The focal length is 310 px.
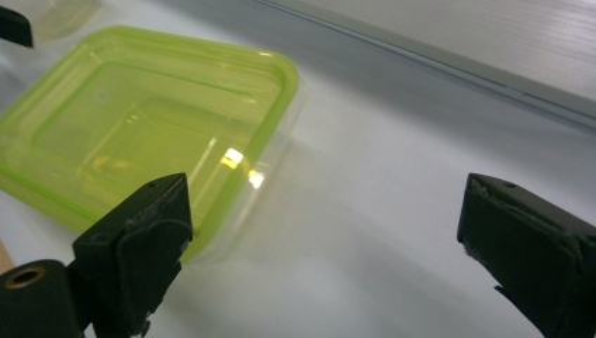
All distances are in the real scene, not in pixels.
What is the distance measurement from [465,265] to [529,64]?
0.11 metres

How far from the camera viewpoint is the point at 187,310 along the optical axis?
0.15m

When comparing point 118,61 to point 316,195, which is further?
point 118,61

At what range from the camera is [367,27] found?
0.665ft

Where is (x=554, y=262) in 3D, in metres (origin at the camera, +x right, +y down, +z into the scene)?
(0.051, 0.019, 0.061)

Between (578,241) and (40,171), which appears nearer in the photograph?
(578,241)

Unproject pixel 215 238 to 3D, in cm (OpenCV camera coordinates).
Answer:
(-4.4, 3.7, 16.3)

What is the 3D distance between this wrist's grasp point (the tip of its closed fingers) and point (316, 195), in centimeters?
5.3

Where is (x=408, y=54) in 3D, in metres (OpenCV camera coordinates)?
(0.071, -0.074, 0.196)

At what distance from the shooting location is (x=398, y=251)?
0.14 metres

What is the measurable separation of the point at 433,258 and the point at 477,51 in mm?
120

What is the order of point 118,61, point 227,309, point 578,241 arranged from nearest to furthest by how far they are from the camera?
1. point 578,241
2. point 227,309
3. point 118,61

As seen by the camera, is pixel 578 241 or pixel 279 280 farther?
pixel 279 280

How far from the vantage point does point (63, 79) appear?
23.6 centimetres

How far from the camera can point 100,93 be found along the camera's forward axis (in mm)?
229

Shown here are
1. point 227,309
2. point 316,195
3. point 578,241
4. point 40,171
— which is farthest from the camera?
point 40,171

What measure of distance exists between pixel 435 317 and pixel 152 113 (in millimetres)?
205

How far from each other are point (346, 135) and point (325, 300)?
9.1 centimetres

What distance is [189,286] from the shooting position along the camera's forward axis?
15.3cm

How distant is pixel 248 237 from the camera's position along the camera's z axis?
160 millimetres

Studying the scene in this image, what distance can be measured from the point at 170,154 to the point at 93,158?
5.6 cm

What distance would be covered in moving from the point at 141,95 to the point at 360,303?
0.20 meters

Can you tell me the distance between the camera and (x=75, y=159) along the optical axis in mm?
202

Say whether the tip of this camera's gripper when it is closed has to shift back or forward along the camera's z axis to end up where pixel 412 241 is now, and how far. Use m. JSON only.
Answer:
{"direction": "forward", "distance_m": 0.032}

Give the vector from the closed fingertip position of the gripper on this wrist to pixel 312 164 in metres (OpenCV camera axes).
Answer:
(0.000, -0.009, 0.062)

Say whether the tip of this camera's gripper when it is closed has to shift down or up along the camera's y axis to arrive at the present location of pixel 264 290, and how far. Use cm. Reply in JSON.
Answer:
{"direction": "down", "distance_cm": 5.2}

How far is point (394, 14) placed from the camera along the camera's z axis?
0.20 m
